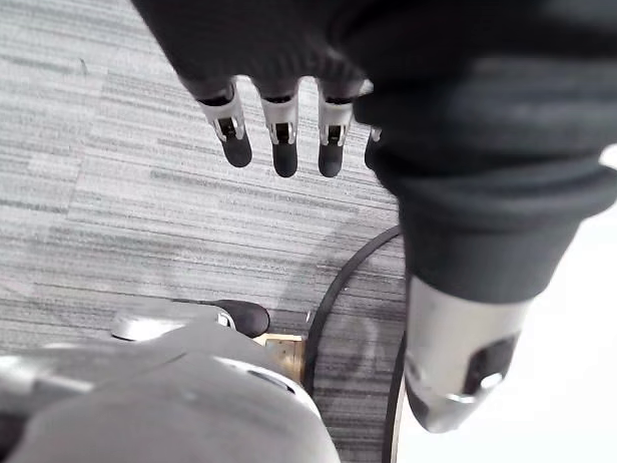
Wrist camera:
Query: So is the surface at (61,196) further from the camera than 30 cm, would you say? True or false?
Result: True.
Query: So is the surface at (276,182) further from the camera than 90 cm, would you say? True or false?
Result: False.
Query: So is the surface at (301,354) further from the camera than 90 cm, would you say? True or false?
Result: False.
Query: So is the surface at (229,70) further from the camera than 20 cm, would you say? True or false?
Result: False.
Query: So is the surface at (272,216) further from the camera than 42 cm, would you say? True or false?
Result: True.
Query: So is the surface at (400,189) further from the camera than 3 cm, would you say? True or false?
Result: True.
